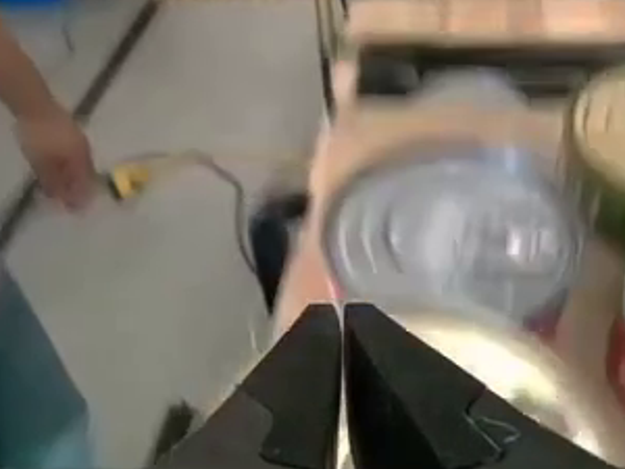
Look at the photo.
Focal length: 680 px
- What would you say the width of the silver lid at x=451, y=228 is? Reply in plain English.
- The estimated width of the silver lid at x=451, y=228 is 3.2 in.
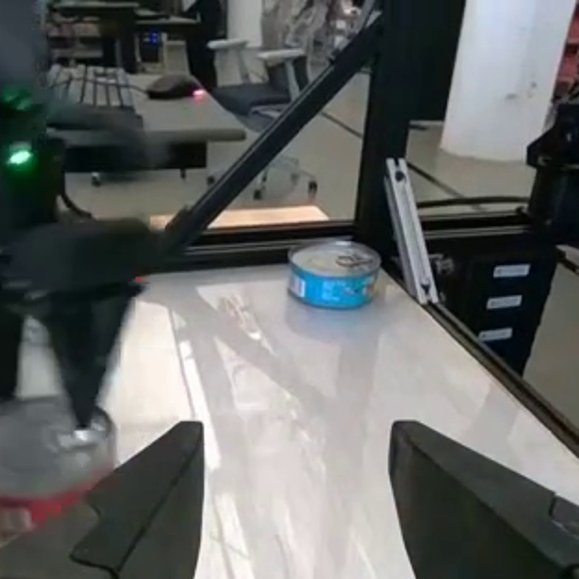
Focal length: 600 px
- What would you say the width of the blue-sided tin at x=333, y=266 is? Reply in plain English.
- The estimated width of the blue-sided tin at x=333, y=266 is 3.2 in.
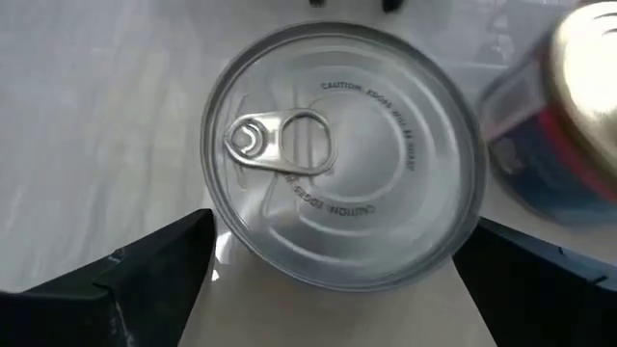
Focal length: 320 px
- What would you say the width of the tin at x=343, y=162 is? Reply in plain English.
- The estimated width of the tin at x=343, y=162 is 3.1 in.
